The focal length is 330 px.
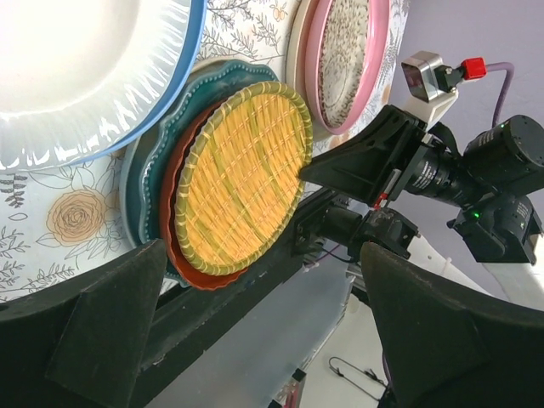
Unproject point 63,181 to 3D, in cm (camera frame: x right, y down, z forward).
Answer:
(-12.8, -1.6, 20.9)

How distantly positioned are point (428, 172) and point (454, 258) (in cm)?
53.4

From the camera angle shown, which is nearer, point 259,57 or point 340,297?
point 259,57

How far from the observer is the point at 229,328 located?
18.18 inches

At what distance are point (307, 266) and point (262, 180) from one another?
33.8 cm

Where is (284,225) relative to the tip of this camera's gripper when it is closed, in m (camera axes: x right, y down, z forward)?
(0.022, 0.003, 0.223)

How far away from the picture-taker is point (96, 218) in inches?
9.35

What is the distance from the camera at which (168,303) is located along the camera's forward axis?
13.34 inches

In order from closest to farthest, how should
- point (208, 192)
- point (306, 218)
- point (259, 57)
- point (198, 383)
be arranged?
1. point (208, 192)
2. point (259, 57)
3. point (198, 383)
4. point (306, 218)

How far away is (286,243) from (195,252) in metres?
0.270

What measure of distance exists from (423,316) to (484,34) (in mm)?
689

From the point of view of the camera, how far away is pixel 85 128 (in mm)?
173

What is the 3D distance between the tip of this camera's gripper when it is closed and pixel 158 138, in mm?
118

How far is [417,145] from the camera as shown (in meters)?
0.329

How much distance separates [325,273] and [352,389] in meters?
2.175

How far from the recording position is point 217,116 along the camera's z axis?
0.236 metres

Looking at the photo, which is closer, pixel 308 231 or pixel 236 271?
pixel 236 271

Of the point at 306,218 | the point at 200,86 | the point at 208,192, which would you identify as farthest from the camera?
the point at 306,218

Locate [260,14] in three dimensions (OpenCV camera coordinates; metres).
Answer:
(-0.004, -0.175, 0.300)

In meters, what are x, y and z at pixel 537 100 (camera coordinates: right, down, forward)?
(0.476, -0.186, 0.575)

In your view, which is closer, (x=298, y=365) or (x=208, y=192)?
(x=208, y=192)

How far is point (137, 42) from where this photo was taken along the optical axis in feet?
0.659

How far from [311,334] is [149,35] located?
2.588 feet

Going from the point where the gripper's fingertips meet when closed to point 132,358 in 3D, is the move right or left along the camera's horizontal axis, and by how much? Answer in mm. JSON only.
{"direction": "left", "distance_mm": 44}

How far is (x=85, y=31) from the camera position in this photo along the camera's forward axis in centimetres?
19.0

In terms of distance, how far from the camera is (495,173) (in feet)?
1.100

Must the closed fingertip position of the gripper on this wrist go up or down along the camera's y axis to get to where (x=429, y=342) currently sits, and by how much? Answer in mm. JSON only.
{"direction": "down", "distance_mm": 17}
